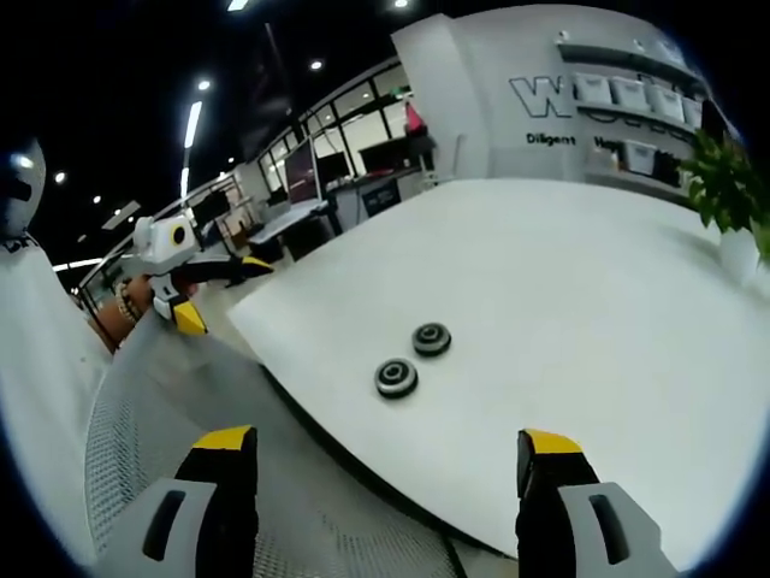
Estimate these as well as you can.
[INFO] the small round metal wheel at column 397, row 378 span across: 43 millimetres.
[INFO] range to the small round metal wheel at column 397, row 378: 239 millimetres.
